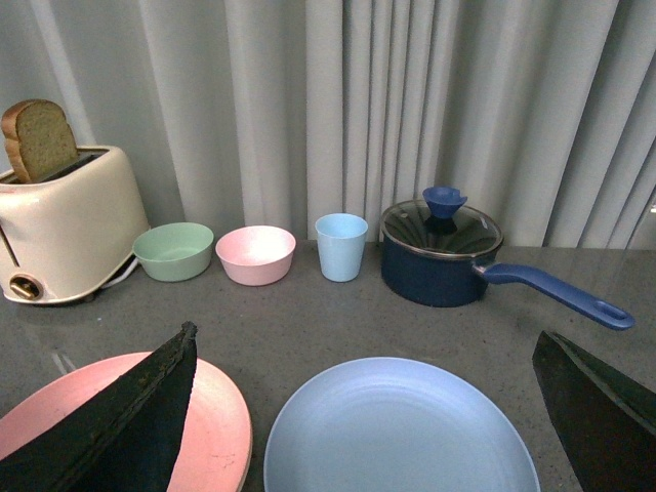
The TCP, moving up or down in the tool frame to center on the light blue plate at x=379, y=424, needs to go 27.1 cm down.
Distance from the fingertips to the long handle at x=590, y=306: 40.9 cm.
The light blue plate lies at roughly 39.2 cm from the camera.
The left/right gap between the gripper fingers and the light blue plate measures 4.1 cm to the right.
